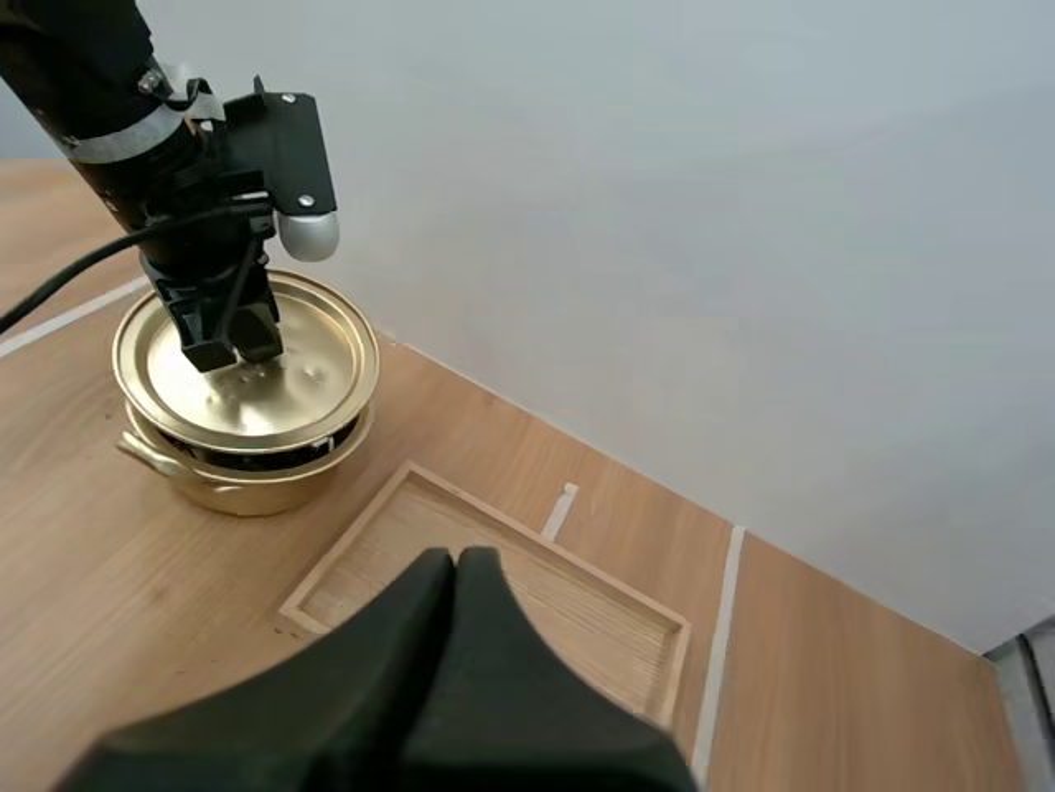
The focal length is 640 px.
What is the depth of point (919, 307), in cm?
45.1
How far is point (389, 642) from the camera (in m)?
0.076
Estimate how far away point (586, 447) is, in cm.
63.5
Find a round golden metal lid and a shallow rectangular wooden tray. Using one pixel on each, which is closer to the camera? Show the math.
Round golden metal lid: at (287, 403), depth: about 43.1 cm
Shallow rectangular wooden tray: at (617, 636), depth: about 48.6 cm
Compare the depths: 43.1 < 48.6
Closer: round golden metal lid
